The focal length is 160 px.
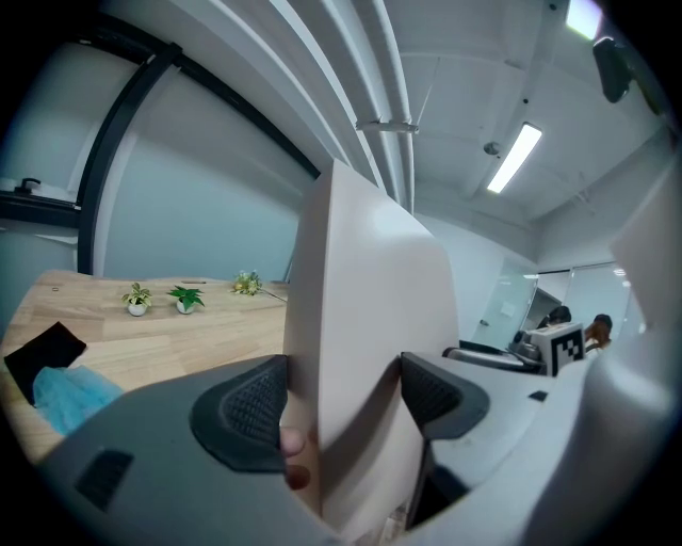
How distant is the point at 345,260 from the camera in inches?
3.38

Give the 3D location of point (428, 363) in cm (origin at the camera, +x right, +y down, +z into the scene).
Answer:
(4.2, 4.3, 6.7)

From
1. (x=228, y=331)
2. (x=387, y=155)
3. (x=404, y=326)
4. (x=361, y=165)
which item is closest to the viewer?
(x=404, y=326)

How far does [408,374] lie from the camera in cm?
7.6

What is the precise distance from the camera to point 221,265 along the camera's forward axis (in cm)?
102.5

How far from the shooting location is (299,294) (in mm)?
89

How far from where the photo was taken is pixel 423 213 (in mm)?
2898

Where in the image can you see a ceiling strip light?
(514, 159)

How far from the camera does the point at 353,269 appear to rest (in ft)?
0.287

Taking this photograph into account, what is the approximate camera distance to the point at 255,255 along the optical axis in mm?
1271

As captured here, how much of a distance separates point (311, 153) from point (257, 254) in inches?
37.99

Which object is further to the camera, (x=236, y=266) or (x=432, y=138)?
(x=432, y=138)

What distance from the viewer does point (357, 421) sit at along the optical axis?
0.216ft

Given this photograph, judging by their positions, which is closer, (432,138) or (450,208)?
(432,138)

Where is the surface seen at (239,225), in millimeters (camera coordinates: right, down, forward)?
(-776, -370, 1040)

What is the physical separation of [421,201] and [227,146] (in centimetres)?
329.8

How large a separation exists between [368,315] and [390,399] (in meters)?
0.056

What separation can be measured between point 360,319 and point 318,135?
49.67 inches
